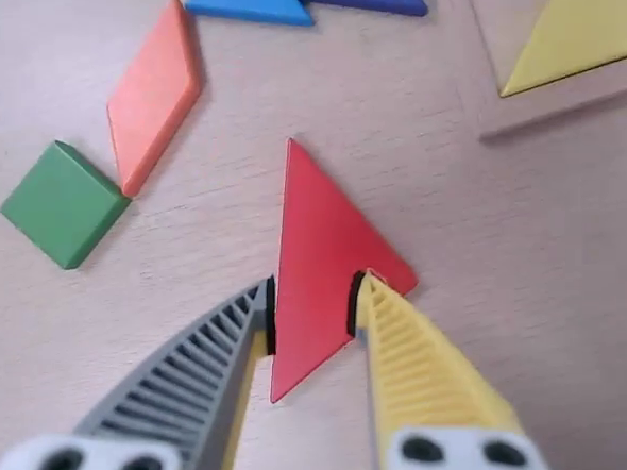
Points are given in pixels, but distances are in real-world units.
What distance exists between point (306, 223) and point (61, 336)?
0.105 metres

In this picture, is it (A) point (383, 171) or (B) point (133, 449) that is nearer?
(B) point (133, 449)

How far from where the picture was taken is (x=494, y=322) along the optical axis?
0.566 feet

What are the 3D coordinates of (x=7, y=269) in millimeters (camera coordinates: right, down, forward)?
(-119, 13, 186)

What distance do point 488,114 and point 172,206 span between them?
0.384ft

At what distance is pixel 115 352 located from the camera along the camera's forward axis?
0.184 m

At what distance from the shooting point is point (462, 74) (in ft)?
0.546

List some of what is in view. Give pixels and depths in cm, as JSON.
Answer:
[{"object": "green square", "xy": [64, 203], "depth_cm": 17.6}, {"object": "red triangle", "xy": [322, 249], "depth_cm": 17.3}, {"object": "orange parallelogram", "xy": [152, 89], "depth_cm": 17.4}, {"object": "square wooden tray", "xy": [524, 116], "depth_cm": 16.3}]

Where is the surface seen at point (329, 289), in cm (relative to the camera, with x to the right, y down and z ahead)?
(0.6, 1.9, 17.3)

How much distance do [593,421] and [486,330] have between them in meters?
0.047

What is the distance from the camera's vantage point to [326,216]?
17.2 cm

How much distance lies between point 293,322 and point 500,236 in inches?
3.09

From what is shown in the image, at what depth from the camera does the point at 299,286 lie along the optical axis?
0.570ft

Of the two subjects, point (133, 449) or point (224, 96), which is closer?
point (133, 449)

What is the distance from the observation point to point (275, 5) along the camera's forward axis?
0.562 feet

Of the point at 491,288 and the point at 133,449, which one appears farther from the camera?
the point at 491,288

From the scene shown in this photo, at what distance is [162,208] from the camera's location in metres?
0.181

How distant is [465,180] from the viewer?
0.566 feet
